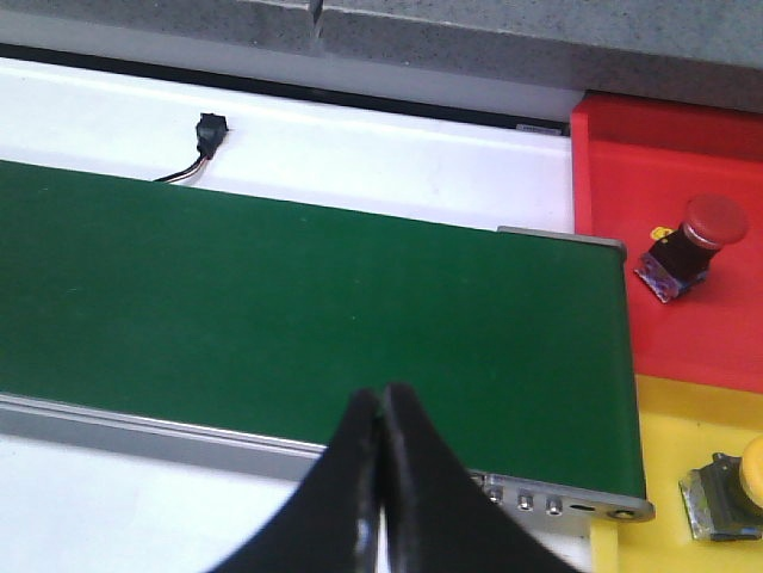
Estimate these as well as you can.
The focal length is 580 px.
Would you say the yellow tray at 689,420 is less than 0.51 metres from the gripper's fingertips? yep
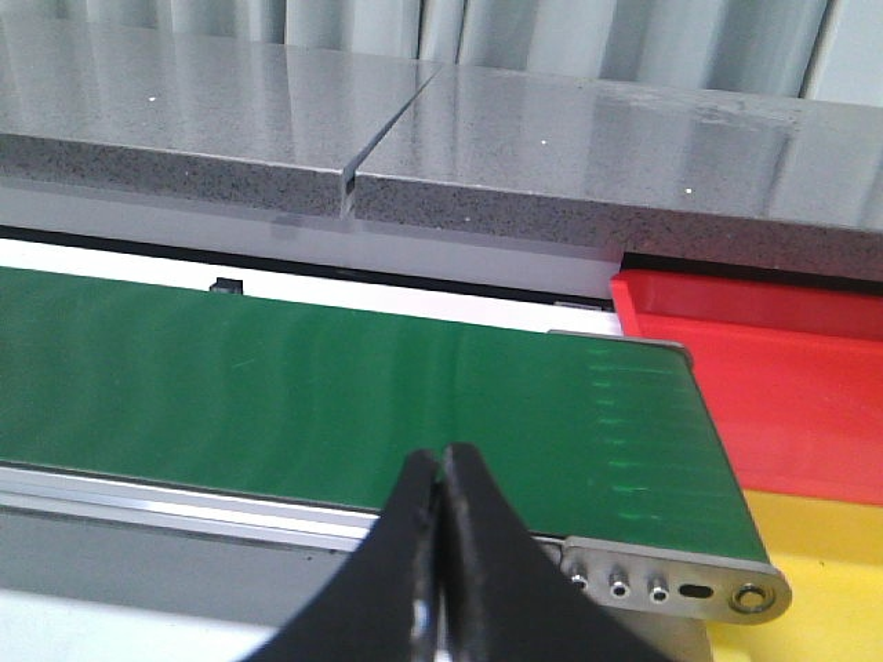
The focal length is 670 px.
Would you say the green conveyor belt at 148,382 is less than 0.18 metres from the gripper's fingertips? nope
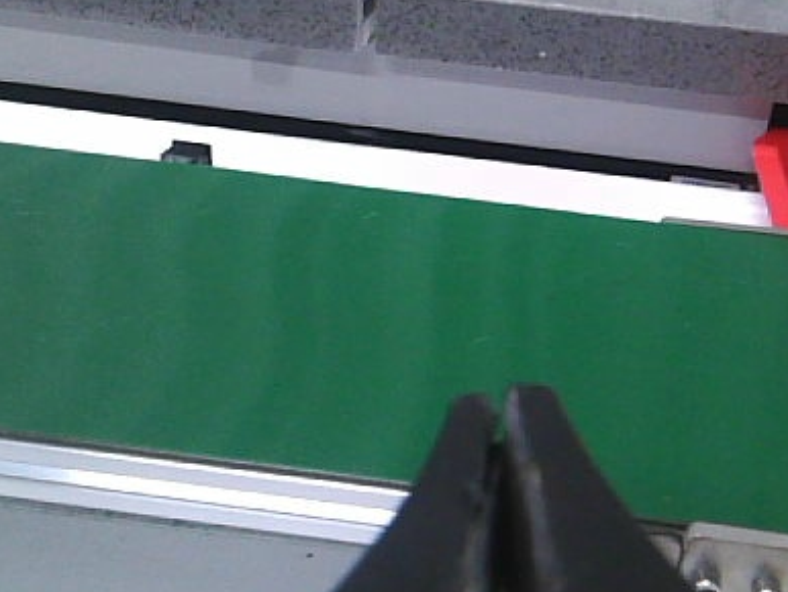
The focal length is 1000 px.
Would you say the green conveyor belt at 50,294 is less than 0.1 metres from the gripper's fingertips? nope
